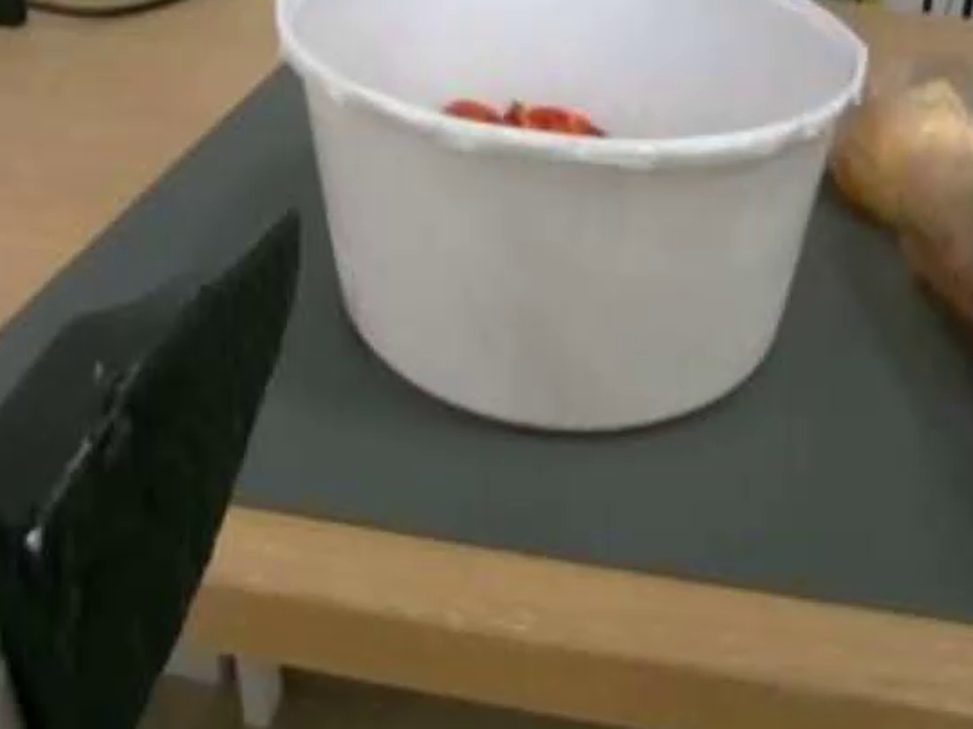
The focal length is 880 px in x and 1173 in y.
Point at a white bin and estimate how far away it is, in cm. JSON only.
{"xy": [551, 280], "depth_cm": 26.6}
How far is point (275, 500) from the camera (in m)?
0.269
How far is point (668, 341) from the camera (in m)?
0.287
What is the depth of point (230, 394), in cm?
10.0
